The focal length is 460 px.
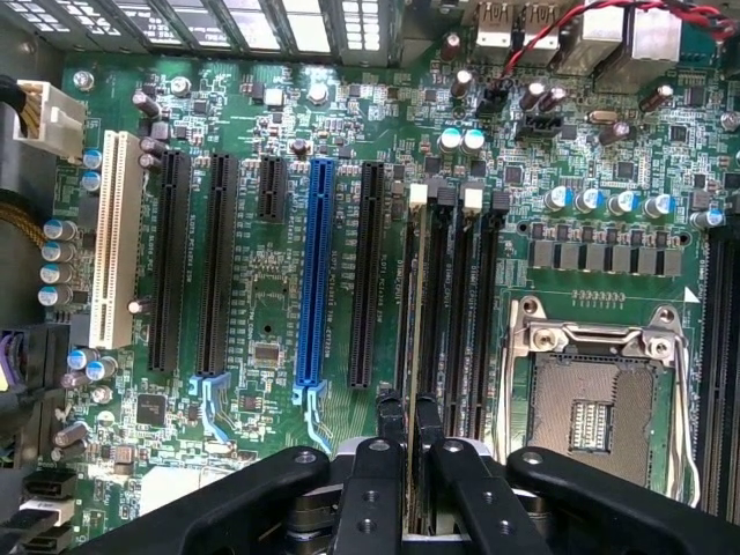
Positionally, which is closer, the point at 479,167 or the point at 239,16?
the point at 239,16

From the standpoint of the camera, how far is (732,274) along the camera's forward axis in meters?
0.182

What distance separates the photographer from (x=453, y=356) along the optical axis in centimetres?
18.4

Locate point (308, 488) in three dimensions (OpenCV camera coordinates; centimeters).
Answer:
(-1.3, 4.5, 10.0)

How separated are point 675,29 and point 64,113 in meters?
0.228

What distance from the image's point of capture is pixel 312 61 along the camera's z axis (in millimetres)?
189

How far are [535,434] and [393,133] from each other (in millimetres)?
136

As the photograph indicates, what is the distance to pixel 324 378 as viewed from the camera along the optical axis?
189 mm

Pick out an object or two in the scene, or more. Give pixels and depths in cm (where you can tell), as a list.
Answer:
- motherboard [265,301]: 19.0 cm
- ram [417,301]
- empty processor socket [591,406]: 18.4 cm

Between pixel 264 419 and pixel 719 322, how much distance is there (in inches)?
7.46

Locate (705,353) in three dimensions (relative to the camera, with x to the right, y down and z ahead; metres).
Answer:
(0.137, 0.029, 0.183)

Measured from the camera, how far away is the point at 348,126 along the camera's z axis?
18.9 cm

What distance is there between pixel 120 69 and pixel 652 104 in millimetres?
220

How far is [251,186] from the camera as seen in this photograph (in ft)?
0.623

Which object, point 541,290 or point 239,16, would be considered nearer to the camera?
point 239,16

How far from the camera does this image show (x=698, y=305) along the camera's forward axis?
0.185 meters

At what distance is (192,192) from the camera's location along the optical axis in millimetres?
190
